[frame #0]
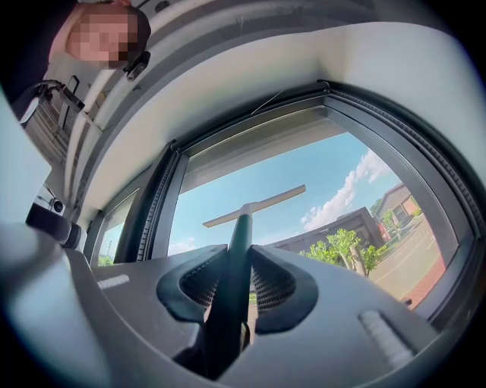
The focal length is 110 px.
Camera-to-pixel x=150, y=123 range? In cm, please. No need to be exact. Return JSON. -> {"value_cm": 46}
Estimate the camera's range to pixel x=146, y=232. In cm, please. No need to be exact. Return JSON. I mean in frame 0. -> {"value_cm": 25}
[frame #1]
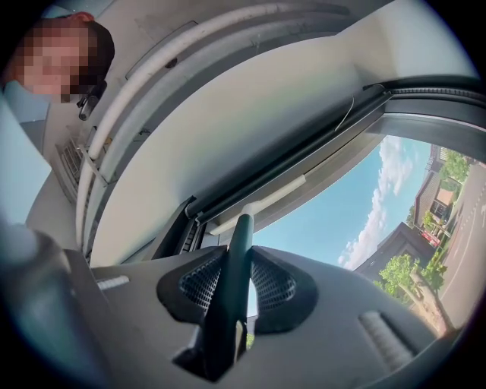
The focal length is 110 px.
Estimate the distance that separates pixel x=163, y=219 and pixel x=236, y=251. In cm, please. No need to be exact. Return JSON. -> {"value_cm": 45}
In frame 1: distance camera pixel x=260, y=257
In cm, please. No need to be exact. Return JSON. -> {"value_cm": 9}
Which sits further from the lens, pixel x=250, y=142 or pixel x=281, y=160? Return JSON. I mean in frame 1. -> {"value": "pixel x=250, y=142"}
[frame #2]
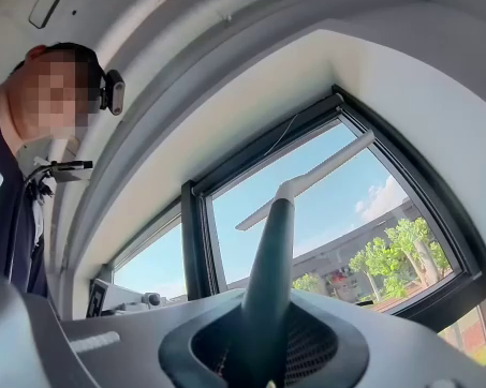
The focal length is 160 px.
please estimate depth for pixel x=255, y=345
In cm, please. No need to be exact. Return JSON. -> {"value_cm": 6}
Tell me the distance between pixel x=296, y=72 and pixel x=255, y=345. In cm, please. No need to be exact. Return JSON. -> {"value_cm": 75}
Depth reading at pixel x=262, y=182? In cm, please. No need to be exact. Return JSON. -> {"value_cm": 82}
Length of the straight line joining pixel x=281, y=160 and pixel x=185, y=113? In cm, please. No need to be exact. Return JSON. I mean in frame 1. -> {"value_cm": 29}
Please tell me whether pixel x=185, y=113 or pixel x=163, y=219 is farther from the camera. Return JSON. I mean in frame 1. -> {"value": "pixel x=163, y=219"}
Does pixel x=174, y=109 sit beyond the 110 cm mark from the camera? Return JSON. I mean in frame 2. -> {"value": false}
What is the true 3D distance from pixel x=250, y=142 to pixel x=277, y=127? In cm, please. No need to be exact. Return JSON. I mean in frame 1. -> {"value_cm": 9}
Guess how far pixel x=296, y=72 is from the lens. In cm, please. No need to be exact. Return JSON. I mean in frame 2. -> {"value_cm": 53}
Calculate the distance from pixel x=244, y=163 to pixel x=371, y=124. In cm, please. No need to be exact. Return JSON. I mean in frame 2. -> {"value_cm": 52}
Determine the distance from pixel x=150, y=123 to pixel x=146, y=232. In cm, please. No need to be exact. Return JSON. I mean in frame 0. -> {"value_cm": 55}
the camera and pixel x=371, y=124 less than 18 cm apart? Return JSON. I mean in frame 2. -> {"value": false}
